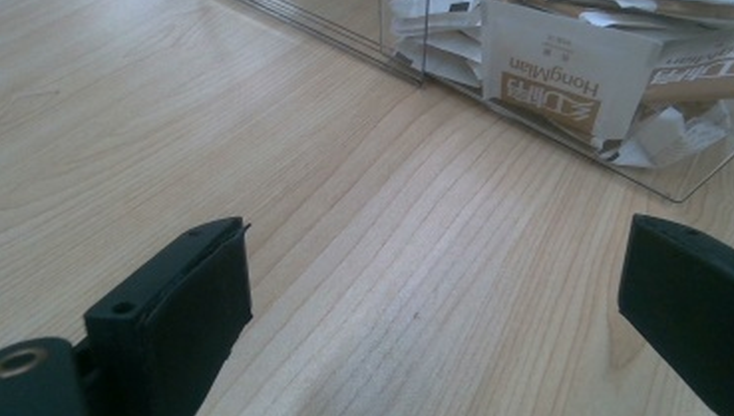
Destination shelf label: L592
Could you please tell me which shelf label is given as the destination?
L592
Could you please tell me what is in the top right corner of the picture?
Printed packets in a clear container
How far away from the viewer does the sachets @ (553, 82) sit, in centimeters?
17.4
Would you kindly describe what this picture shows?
Two dark gripper fingers are held over a light wood-grain surface, with a clear container of white and brown printed packets at the top right.
